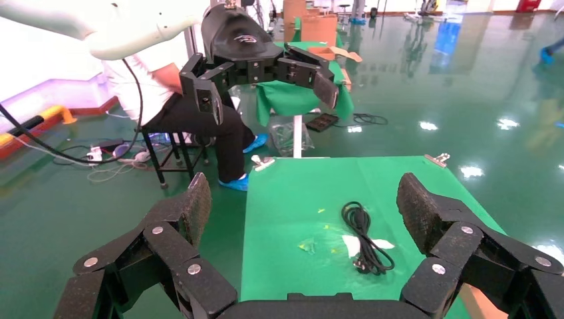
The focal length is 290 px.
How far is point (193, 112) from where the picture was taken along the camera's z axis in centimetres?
105.3

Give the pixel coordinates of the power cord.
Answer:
[363, 235]
